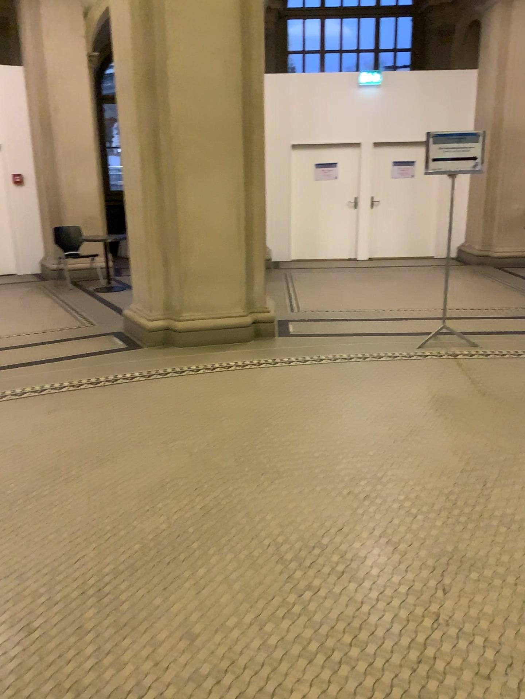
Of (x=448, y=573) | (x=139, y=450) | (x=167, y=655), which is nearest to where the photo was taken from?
(x=167, y=655)

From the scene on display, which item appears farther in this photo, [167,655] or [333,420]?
[333,420]

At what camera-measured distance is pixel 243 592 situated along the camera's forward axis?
2.02 meters

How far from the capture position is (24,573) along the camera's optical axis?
2139mm

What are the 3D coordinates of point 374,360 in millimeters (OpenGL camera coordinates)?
(891, -147, -4566)

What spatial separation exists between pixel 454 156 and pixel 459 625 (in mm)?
3934

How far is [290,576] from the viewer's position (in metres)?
2.11

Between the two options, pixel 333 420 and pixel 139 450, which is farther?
pixel 333 420

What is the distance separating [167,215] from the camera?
490cm

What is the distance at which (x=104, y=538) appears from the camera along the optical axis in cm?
234

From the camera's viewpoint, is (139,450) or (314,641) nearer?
(314,641)

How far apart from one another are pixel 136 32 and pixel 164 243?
164 cm

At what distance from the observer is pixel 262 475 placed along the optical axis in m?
2.84

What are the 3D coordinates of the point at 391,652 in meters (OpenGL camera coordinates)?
(0.39, -0.94, -1.75)

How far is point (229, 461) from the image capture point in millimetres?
2986

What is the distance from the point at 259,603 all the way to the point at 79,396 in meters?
2.37

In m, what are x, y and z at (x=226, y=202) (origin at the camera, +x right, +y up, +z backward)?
(-0.30, 1.20, -4.98)

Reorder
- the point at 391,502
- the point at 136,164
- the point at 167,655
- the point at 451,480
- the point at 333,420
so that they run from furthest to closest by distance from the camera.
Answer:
the point at 136,164
the point at 333,420
the point at 451,480
the point at 391,502
the point at 167,655

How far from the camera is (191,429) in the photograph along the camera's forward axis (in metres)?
3.39

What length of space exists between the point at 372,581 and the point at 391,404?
69.1 inches

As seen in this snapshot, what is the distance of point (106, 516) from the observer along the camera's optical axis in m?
2.49

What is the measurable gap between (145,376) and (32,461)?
1374 mm

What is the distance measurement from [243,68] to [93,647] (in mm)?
4340
